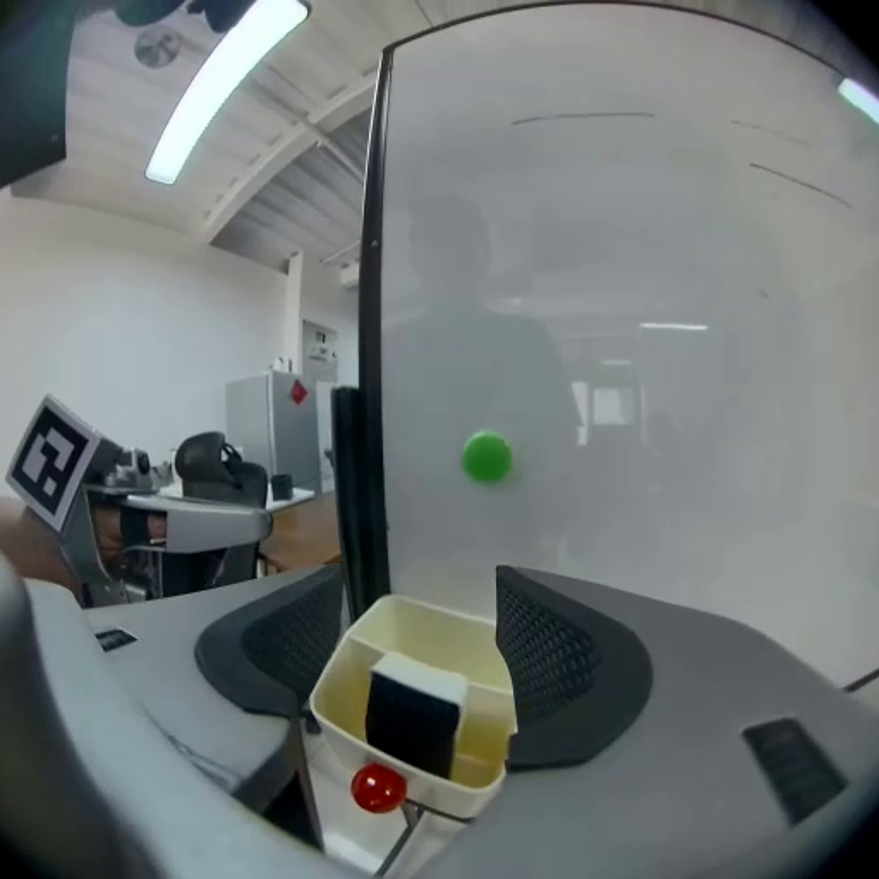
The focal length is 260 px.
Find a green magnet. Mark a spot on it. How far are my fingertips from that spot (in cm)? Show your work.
Where the fingertips would meet: pixel (406, 559), depth: about 10.7 cm
Green magnet: pixel (490, 459), depth: about 17.4 cm
Forward = object depth - fingertip depth = 17.4 - 10.7 = 6.7 cm
Right of the fingertips: about 5.3 cm
Down from the fingertips: about -3.8 cm
Straight-line distance = sqrt(forward^2 + right^2 + down^2) = sqrt(6.7^2 + 5.3^2 + (-3.8)^2) = 9.3 cm
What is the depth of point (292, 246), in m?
2.588
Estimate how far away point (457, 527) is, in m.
0.201
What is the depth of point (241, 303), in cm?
232.1
